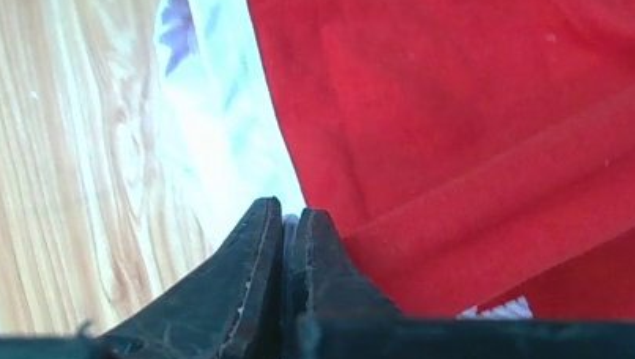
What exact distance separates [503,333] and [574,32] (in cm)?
22.4

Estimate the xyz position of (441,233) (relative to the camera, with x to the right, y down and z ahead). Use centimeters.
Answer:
(2.6, 1.1, 14.4)

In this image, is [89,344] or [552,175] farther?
[552,175]

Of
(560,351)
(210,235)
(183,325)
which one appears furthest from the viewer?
(210,235)

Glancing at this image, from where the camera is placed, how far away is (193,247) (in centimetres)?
28.2

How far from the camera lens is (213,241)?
0.923 feet

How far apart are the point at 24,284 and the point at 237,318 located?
0.770ft

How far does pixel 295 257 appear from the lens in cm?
10.8

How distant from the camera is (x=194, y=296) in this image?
0.302 ft

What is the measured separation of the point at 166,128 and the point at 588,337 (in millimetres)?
267

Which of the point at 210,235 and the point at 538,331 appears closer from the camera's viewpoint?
the point at 538,331

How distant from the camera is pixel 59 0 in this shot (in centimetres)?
29.9

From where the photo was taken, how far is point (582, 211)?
170mm

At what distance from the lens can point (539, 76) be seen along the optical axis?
0.768ft

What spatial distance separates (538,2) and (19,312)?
0.24 meters

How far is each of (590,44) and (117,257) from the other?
0.665 feet

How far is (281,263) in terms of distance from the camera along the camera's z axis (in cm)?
10.8

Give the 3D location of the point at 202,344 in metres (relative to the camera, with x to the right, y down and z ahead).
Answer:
(-0.013, 0.018, 0.075)

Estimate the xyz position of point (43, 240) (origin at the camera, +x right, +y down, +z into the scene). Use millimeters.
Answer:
(-116, 25, 289)

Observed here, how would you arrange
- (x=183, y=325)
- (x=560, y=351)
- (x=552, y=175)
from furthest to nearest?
(x=552, y=175), (x=183, y=325), (x=560, y=351)

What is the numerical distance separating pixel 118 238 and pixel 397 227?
175 mm

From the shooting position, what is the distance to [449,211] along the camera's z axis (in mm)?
145
